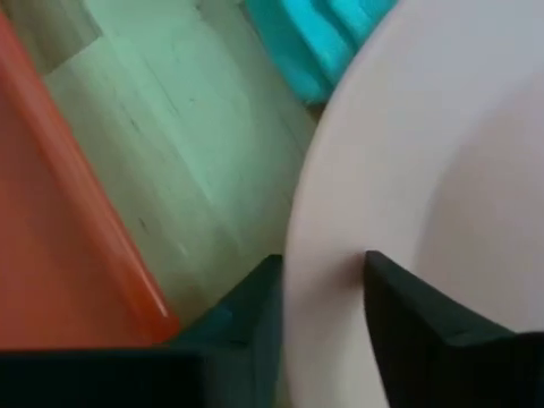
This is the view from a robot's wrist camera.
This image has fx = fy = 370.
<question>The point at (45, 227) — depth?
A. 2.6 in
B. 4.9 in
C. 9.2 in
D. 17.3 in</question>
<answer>B</answer>
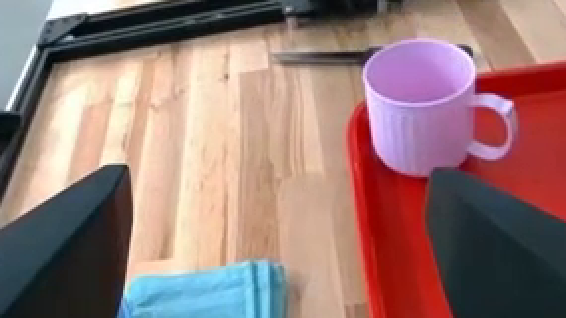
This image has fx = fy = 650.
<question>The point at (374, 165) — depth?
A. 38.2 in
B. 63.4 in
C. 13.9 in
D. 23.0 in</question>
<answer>D</answer>
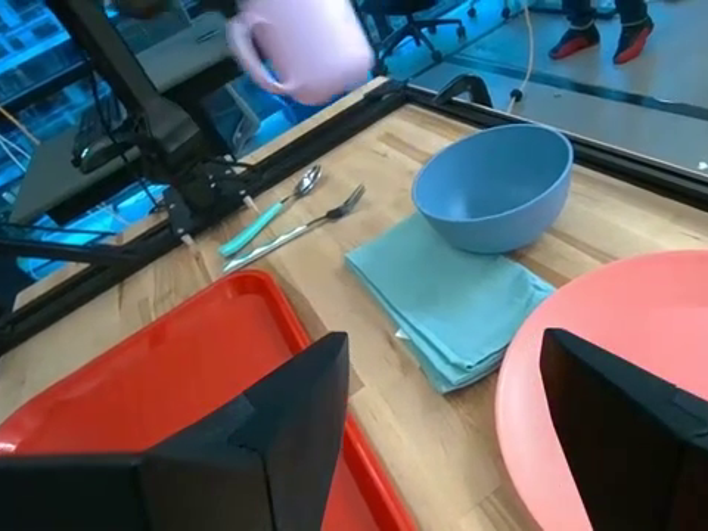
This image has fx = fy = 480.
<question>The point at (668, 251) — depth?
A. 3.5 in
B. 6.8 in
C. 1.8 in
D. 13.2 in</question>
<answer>D</answer>
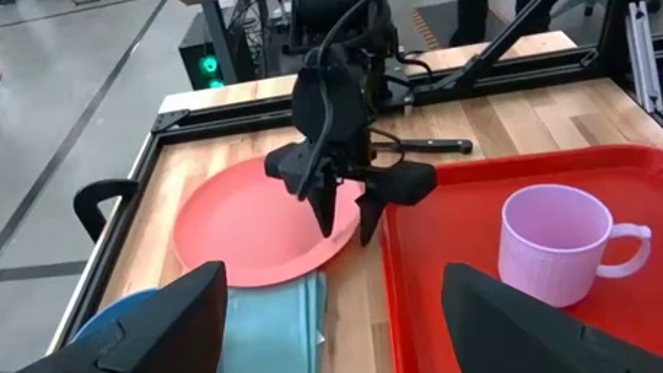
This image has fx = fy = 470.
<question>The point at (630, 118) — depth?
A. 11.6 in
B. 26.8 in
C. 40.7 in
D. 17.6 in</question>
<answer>B</answer>
